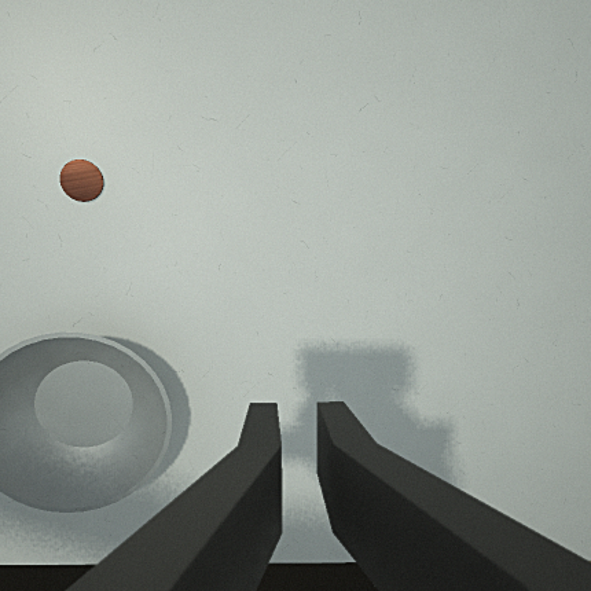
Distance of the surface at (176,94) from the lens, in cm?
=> Approximately 25.5 cm.
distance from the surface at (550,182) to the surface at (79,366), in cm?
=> Approximately 35.9 cm.
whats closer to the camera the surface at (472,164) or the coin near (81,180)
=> The coin near (81,180).
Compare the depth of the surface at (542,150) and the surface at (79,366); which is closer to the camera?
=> The surface at (79,366).
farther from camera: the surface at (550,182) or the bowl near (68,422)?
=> The surface at (550,182).
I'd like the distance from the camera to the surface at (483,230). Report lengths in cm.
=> Approximately 32.0 cm.
